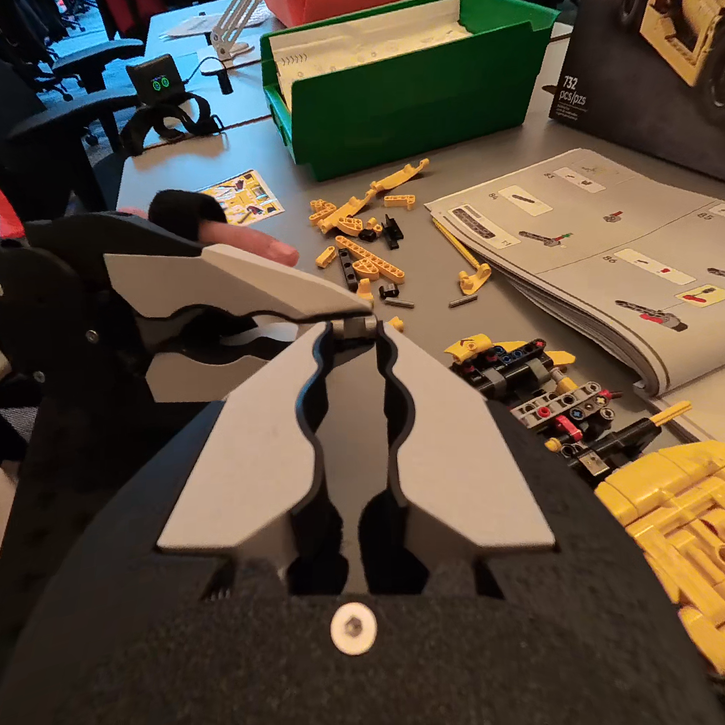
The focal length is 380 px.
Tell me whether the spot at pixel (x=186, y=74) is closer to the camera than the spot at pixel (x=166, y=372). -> Nope
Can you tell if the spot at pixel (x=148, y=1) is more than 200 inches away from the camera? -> Nope
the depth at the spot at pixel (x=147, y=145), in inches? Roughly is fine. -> 23 inches
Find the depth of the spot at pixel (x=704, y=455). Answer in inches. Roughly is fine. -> 5 inches
